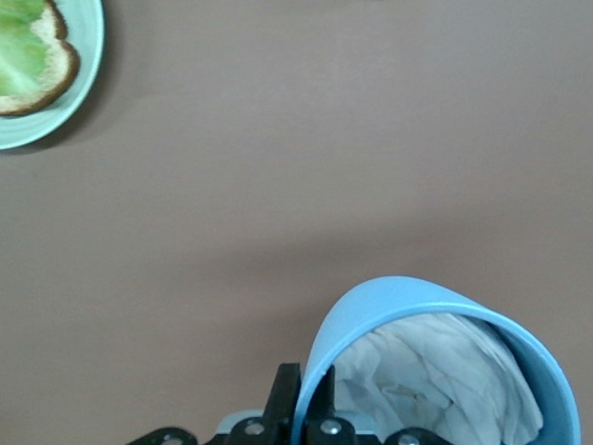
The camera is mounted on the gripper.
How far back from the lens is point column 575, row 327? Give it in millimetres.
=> Roughly 402 millimetres.
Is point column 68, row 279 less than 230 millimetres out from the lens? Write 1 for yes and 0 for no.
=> 0
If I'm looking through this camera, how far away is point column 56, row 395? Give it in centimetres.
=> Depth: 45.4 centimetres.
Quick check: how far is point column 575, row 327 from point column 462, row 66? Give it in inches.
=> Approximately 9.9 inches.
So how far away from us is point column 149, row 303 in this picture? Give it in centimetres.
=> It's roughly 43.1 centimetres from the lens.
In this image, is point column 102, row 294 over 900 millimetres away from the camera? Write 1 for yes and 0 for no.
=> 0
